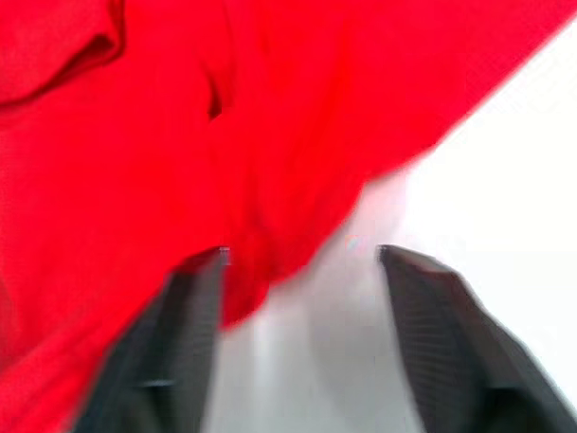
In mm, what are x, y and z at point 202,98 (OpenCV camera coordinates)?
(-29, -40, 124)

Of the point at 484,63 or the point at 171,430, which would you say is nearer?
the point at 171,430

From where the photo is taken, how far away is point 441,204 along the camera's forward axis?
0.11 m

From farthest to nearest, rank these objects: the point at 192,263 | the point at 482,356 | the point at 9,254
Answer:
the point at 9,254, the point at 192,263, the point at 482,356

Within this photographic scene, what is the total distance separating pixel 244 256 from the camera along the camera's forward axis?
0.11 metres

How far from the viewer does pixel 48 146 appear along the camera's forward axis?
0.432 feet

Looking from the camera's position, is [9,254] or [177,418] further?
[9,254]

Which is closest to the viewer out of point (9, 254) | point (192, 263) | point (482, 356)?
point (482, 356)

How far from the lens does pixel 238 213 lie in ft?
0.35

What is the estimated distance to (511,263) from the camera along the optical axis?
0.10 m

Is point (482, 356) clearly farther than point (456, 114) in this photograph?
No

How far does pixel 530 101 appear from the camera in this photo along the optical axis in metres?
0.10

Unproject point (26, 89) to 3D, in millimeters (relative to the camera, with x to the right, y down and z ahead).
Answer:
(-101, -49, 141)

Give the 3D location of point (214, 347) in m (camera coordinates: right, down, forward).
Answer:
(-0.017, 0.030, 0.085)

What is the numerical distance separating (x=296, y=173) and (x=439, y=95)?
47 mm

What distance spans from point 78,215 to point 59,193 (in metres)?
0.01

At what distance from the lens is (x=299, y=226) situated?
4.10 inches

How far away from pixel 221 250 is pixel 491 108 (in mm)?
86

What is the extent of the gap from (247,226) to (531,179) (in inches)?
3.15

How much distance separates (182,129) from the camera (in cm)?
12.3

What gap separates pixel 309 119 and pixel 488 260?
63 mm

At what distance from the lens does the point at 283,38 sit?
0.387 ft

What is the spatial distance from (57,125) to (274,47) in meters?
0.08
